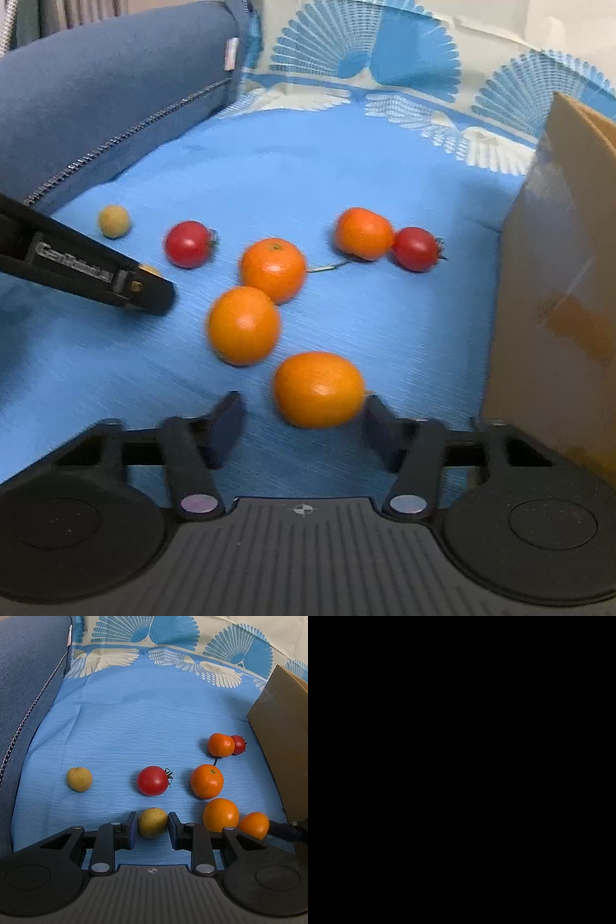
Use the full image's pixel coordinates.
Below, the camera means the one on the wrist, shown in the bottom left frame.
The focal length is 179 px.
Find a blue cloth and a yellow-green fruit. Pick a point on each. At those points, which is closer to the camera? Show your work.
Blue cloth: at (122, 720), depth ≈ 23.8 cm
Yellow-green fruit: at (153, 822), depth ≈ 13.8 cm
Comparison: 13.8 < 23.8
Closer: yellow-green fruit
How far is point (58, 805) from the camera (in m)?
0.159
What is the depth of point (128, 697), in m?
0.270
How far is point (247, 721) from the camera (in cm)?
31.0
